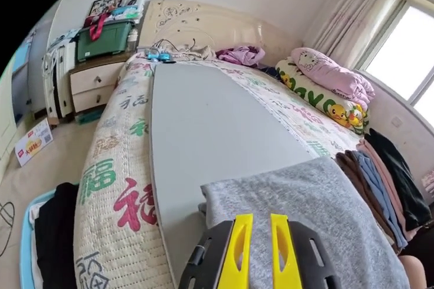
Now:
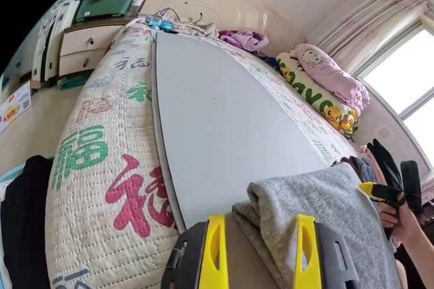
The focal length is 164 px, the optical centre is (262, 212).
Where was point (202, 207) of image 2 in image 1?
[174, 209]
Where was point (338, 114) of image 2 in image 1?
[343, 110]
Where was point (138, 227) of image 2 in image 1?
[133, 225]
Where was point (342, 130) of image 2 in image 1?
[352, 126]
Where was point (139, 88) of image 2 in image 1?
[139, 124]
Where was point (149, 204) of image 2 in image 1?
[141, 210]
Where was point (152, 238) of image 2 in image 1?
[140, 232]
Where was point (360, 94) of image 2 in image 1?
[361, 87]
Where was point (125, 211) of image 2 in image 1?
[125, 215]
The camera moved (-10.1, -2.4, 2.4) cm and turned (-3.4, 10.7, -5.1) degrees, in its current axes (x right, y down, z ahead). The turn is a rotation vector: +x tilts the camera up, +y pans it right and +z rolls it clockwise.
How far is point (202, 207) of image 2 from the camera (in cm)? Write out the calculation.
Same point in image 1: (174, 209)
Lens distortion: too large to triangulate
Estimated depth ≈ 16.6 cm
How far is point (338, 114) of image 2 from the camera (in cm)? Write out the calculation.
Same point in image 1: (343, 110)
Lens distortion: too large to triangulate
Estimated depth ≈ 103.9 cm
